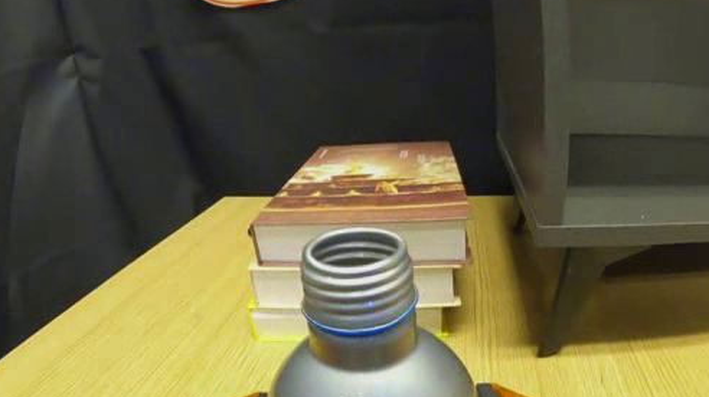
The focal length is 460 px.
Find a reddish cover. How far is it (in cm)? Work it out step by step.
Pixel: (391, 180)
Endpoints: (284, 185), (460, 180)
Size in the image = √((460 - 284)² + (185 - 180)²) = 176 px
True size ≈ 17.2 cm
Depth = focal length × true size / size in the image = 460 × 17.2 / 176 = 45.0 cm
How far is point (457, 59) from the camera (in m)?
0.65
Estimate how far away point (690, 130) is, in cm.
46.5
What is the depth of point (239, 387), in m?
0.32
